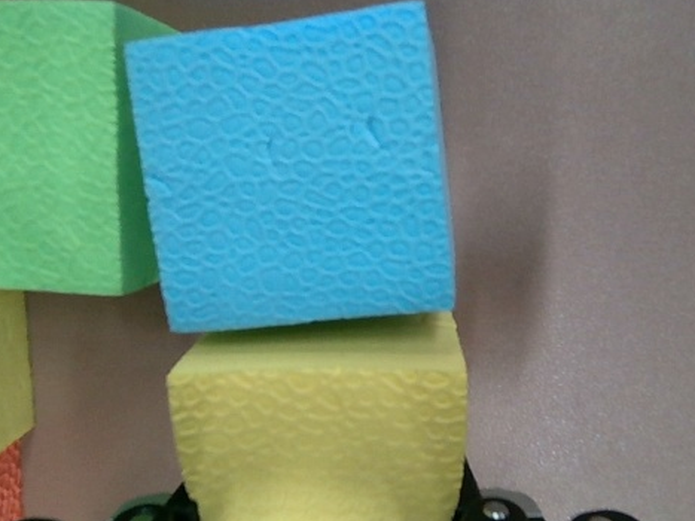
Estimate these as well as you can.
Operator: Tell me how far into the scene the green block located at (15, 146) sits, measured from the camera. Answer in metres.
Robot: 0.118
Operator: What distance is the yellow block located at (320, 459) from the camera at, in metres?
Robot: 0.112
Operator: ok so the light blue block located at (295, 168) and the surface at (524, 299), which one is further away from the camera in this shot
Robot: surface at (524, 299)
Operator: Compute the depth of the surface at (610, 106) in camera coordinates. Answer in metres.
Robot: 0.155
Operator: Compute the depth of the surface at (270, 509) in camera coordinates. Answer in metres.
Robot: 0.115
